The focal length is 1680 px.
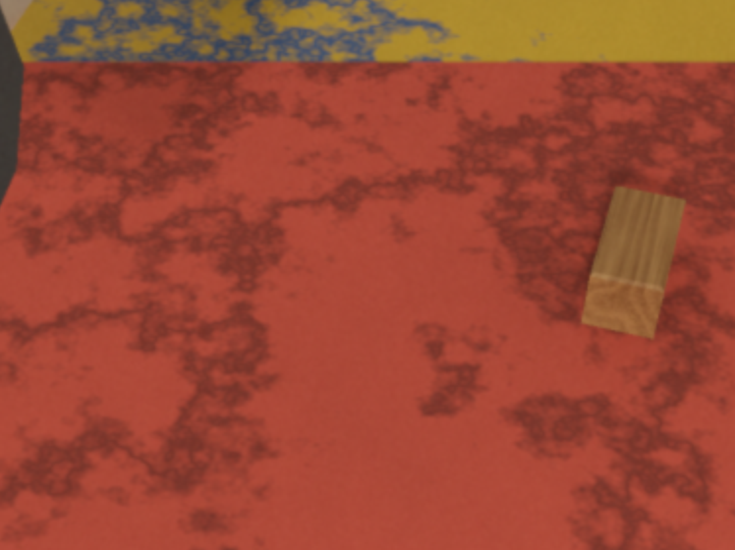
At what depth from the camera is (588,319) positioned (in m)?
0.645

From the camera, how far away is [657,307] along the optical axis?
2.074ft

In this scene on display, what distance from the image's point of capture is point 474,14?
0.804 m

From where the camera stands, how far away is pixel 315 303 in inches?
25.63

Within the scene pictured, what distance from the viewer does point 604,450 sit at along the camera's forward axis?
602mm

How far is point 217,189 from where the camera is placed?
699 millimetres

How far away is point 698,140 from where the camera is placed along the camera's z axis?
2.413 feet

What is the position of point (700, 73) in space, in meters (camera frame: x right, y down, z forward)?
(0.149, -0.090, 0.771)

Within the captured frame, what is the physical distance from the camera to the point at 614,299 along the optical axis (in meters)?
0.635

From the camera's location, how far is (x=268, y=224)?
2.243 ft
